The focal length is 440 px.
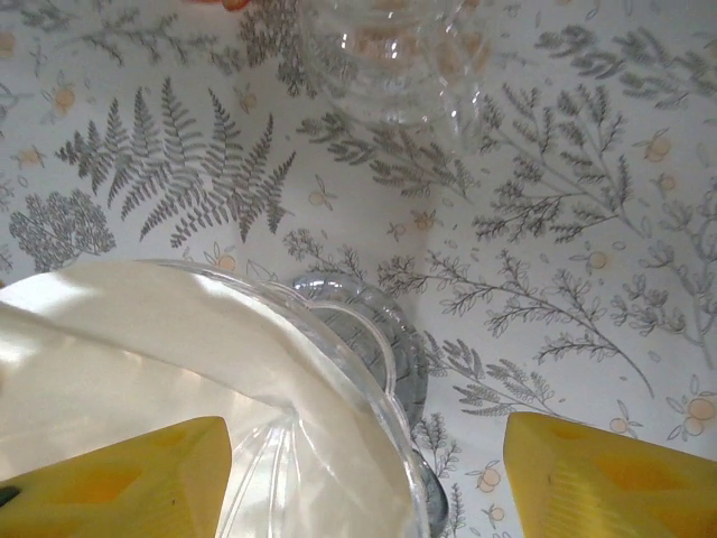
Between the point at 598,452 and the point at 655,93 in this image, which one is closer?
the point at 598,452

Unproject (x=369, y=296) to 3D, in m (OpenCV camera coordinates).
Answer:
(0.004, 0.016, 0.252)

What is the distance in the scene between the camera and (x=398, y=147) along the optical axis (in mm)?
252

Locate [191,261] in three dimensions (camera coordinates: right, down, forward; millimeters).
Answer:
(-104, -4, 266)

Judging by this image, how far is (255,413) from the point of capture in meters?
0.128

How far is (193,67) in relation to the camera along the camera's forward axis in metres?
0.269

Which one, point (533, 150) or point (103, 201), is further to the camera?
point (103, 201)

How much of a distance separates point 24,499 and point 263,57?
0.258 m

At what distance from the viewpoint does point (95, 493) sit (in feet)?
0.232

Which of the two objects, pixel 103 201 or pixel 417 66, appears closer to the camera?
pixel 417 66

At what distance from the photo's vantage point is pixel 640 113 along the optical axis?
9.25 inches

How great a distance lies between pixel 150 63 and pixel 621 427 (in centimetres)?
34.9

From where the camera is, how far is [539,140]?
0.792 feet

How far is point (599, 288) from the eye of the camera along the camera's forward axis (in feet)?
0.773

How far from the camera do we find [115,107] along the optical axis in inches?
10.83

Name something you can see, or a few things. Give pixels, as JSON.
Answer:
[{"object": "paper filter", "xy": [136, 371]}]

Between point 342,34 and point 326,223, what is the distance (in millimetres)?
113

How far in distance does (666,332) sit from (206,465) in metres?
0.243
